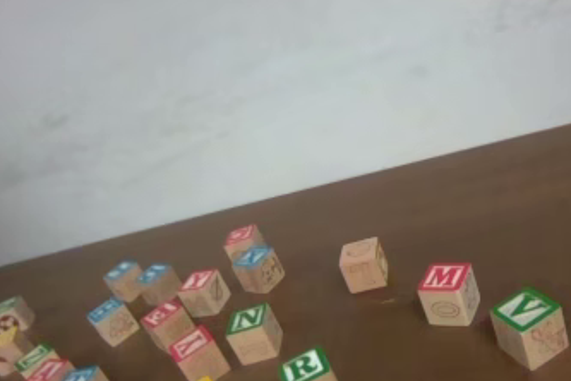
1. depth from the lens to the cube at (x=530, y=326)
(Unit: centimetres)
30.7
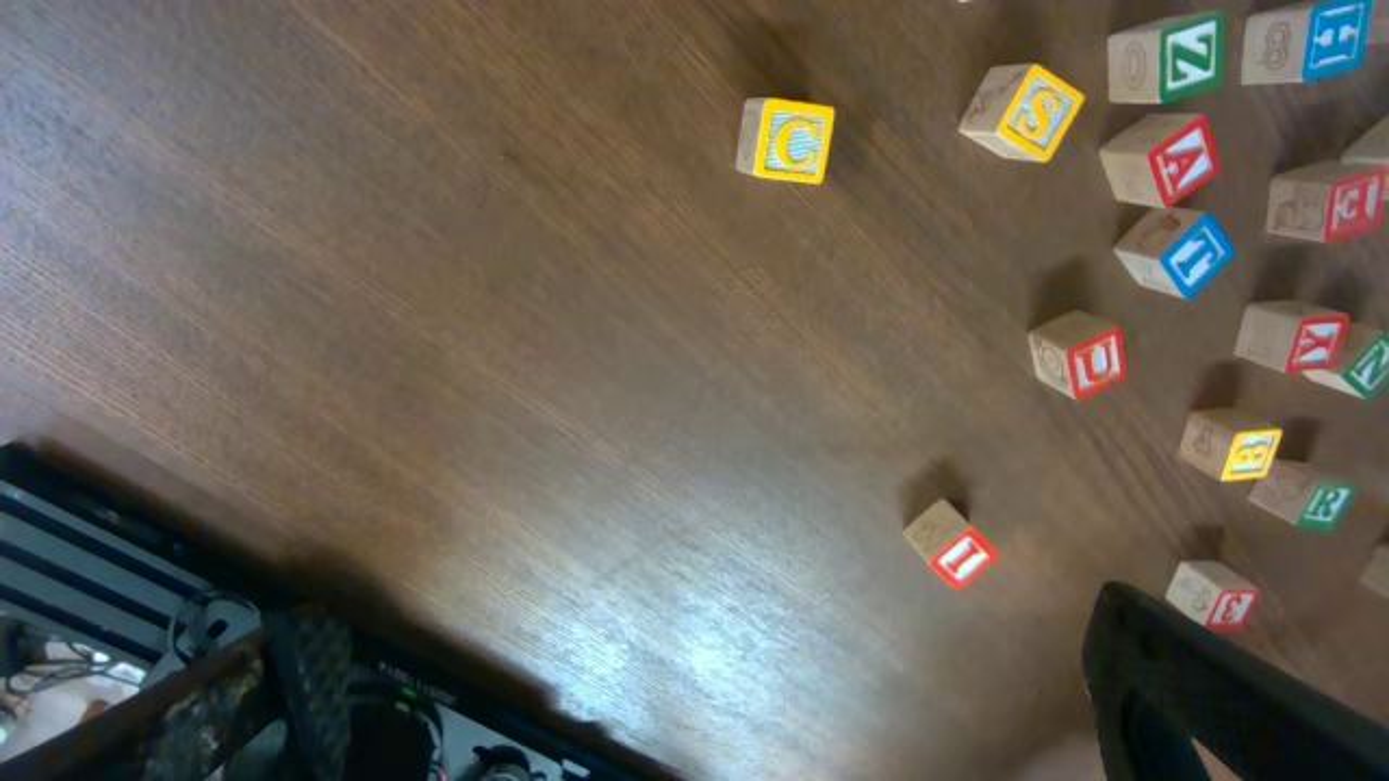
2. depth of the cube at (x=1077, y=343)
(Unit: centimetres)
34.0
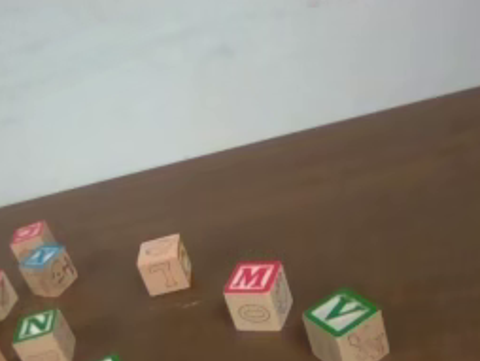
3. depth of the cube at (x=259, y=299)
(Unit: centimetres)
36.4
